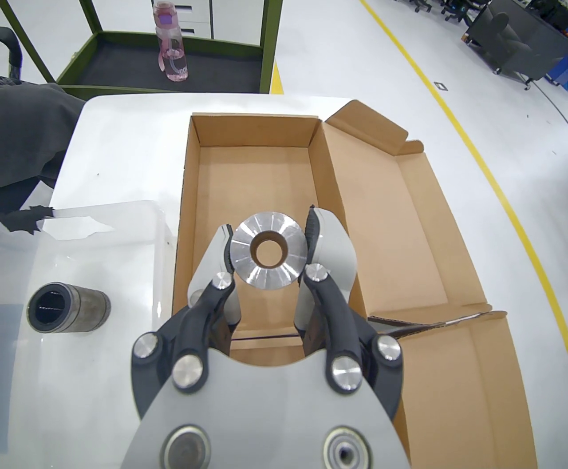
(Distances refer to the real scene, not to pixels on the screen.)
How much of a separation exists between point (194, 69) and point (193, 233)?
764 millimetres

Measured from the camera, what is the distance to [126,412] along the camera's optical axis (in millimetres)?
230

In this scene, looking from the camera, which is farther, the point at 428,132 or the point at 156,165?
the point at 428,132

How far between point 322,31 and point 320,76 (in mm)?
739

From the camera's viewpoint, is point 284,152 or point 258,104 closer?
point 284,152

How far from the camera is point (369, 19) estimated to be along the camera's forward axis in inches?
83.91

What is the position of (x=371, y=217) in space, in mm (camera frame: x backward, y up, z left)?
(-311, 13, -137)

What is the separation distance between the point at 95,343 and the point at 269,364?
0.729 ft

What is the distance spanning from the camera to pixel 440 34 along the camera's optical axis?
2.337m

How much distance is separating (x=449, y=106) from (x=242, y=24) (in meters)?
1.756

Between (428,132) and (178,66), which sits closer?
(178,66)

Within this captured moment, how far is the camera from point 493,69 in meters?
2.213

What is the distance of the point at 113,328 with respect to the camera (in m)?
0.263

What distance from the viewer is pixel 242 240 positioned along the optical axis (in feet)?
0.366

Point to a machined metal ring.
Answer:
(284,267)

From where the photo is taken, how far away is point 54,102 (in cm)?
37.2

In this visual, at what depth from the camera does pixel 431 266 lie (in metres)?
0.350

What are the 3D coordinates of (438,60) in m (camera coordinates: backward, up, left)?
(-1.987, 1.695, -1.644)
